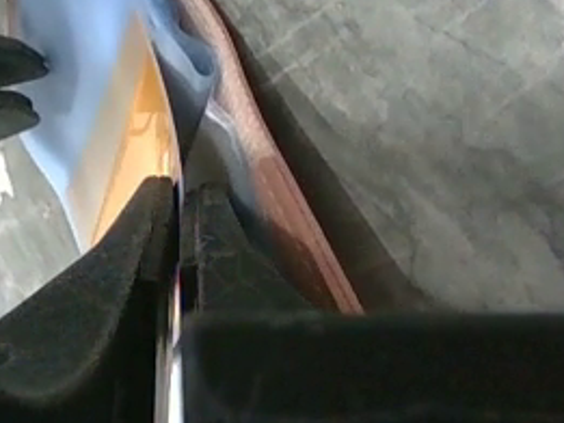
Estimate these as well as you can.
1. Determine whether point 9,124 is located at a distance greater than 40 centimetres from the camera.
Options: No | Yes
No
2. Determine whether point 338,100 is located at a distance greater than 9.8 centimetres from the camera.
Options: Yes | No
Yes
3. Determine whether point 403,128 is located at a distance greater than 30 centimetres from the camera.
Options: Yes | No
No
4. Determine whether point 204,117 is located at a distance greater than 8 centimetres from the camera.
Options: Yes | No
Yes
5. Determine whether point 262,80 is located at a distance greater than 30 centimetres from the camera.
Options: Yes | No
No
